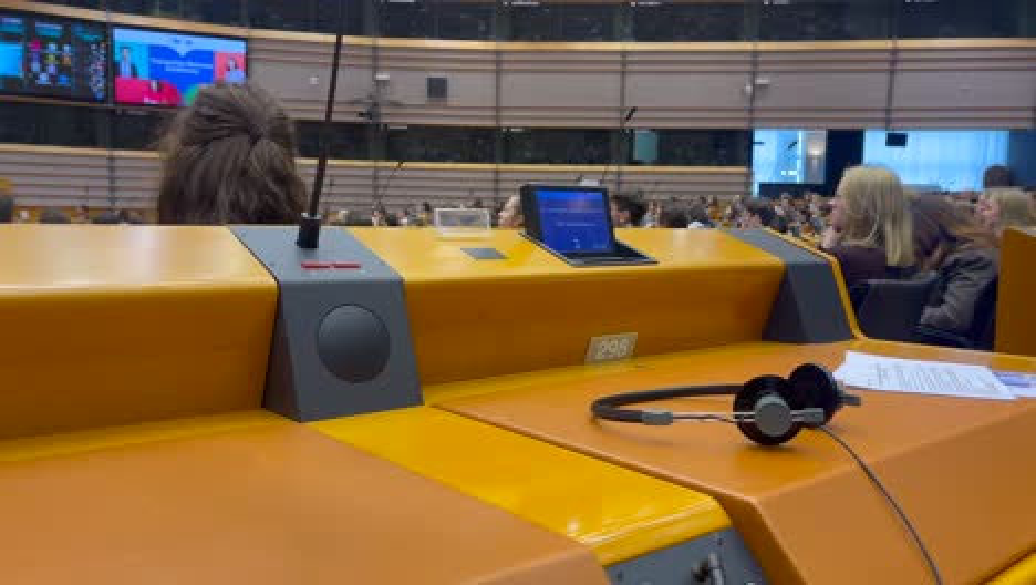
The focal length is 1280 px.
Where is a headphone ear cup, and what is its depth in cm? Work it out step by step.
Pixel: (753, 408)
Endpoints: (758, 377), (771, 444)
Apparent size = √((771 - 758)² + (444 - 377)²) = 68 px
Real size ≈ 5.2 cm
Depth = focal length × real size / apparent size = 1280 × 5.2 / 68 = 97.9 cm
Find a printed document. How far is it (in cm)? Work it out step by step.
Pixel: (921, 377)
Endpoints: (835, 371), (1012, 393)
Apparent size = √((1012 - 835)² + (393 - 371)²) = 178 px
Real size ≈ 16.8 cm
Depth = focal length × real size / apparent size = 1280 × 16.8 / 178 = 120.8 cm
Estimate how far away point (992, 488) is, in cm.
100.8
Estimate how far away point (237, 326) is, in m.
0.970
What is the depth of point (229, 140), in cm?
150.9
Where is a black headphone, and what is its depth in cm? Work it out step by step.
Pixel: (749, 408)
Endpoints: (592, 411), (860, 399)
Apparent size = √((860 - 592)² + (411 - 399)²) = 268 px
Real size ≈ 20.5 cm
Depth = focal length × real size / apparent size = 1280 × 20.5 / 268 = 97.9 cm
